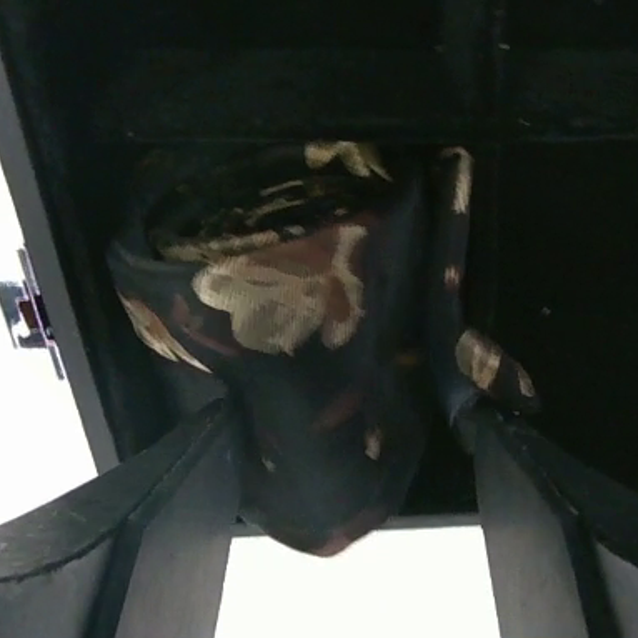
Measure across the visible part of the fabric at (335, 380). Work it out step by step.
True span ≈ 7.8 cm
Edge pixels: (273, 146), (374, 526)
Apparent span = √((374 − 273)² + (526 − 146)²) = 393 px
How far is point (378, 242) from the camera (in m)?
0.125
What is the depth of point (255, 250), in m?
0.116
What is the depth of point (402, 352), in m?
0.141
